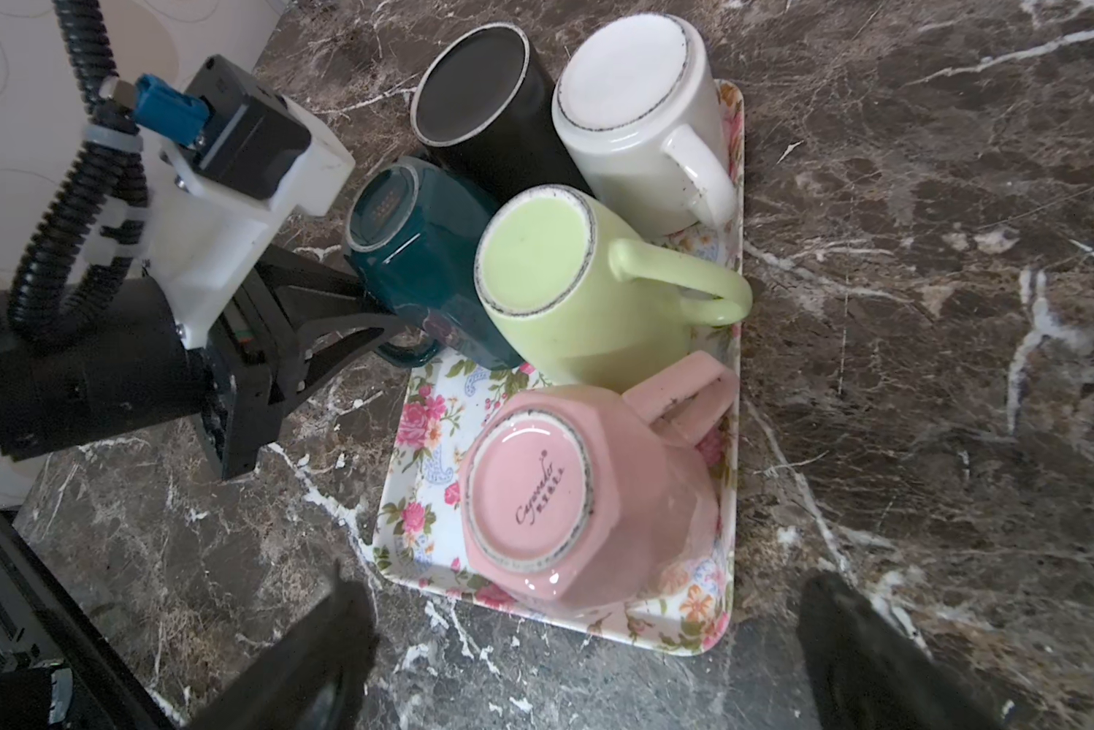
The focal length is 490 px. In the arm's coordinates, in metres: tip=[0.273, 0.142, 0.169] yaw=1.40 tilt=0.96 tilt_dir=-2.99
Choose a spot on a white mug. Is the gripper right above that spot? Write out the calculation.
White mug: pixel (636, 116)
Going straight down, the gripper lands at: (723, 583)
Gap right in the picture ≈ -0.008 m
Gap up in the picture ≈ 0.185 m
Picture right, in the arm's axes = (cos(yaw), sin(yaw)) = (cos(1.40), sin(1.40)) = (0.170, 0.985)
Picture up, in the arm's axes = (-sin(yaw), cos(yaw)) = (-0.985, 0.170)
Move = gap right * picture right + gap up * picture up = -0.008 * (0.170, 0.985) + 0.185 * (-0.985, 0.170) = (-0.184, 0.024) m
Goal = tip + move = (0.273, 0.142) + (-0.184, 0.024) = (0.089, 0.166) m
Distance to move = sqrt((-0.184)^2 + 0.024^2) = 0.186 m
Lined up (within 0.02 m)? 0.186 >= 0.02, so no
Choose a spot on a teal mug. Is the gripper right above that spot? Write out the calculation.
Teal mug: pixel (422, 213)
Going straight down, the gripper lands at: (723, 583)
Gap right in the picture ≈ -0.108 m
Gap up in the picture ≈ 0.147 m
Picture right, in the arm's axes = (cos(yaw), sin(yaw)) = (cos(1.40), sin(1.40)) = (0.170, 0.985)
Picture up, in the arm's axes = (-sin(yaw), cos(yaw)) = (-0.985, 0.170)
Move = gap right * picture right + gap up * picture up = -0.108 * (0.170, 0.985) + 0.147 * (-0.985, 0.170) = (-0.163, -0.081) m
Goal = tip + move = (0.273, 0.142) + (-0.163, -0.081) = (0.110, 0.061) m
Distance to move = sqrt((-0.163)^2 + (-0.081)^2) = 0.182 m
Lined up (within 0.02 m)? 0.182 >= 0.02, so no
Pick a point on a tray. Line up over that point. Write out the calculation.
Tray: pixel (680, 622)
Going straight down, the gripper lands at: (723, 583)
Gap right in the picture ≈ -0.023 m
Gap up in the picture ≈ -0.015 m
Picture right, in the arm's axes = (cos(yaw), sin(yaw)) = (cos(1.40), sin(1.40)) = (0.170, 0.985)
Picture up, in the arm's axes = (-sin(yaw), cos(yaw)) = (-0.985, 0.170)
Move = gap right * picture right + gap up * picture up = -0.023 * (0.170, 0.985) + (-0.015) * (-0.985, 0.170) = (0.011, -0.025) m
Goal = tip + move = (0.273, 0.142) + (0.011, -0.025) = (0.284, 0.117) m
Distance to move = sqrt(0.011^2 + (-0.025)^2) = 0.027 m
Already lined up (within 0.02 m)? 0.027 >= 0.02, so no
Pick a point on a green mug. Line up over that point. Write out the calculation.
Green mug: pixel (587, 305)
Going straight down, the gripper lands at: (723, 583)
Gap right in the picture ≈ -0.028 m
Gap up in the picture ≈ 0.095 m
Picture right, in the arm's axes = (cos(yaw), sin(yaw)) = (cos(1.40), sin(1.40)) = (0.170, 0.985)
Picture up, in the arm's axes = (-sin(yaw), cos(yaw)) = (-0.985, 0.170)
Move = gap right * picture right + gap up * picture up = -0.028 * (0.170, 0.985) + 0.095 * (-0.985, 0.170) = (-0.098, -0.011) m
Goal = tip + move = (0.273, 0.142) + (-0.098, -0.011) = (0.175, 0.131) m
Distance to move = sqrt((-0.098)^2 + (-0.011)^2) = 0.099 m
Already lined up (within 0.02 m)? 0.099 >= 0.02, so no
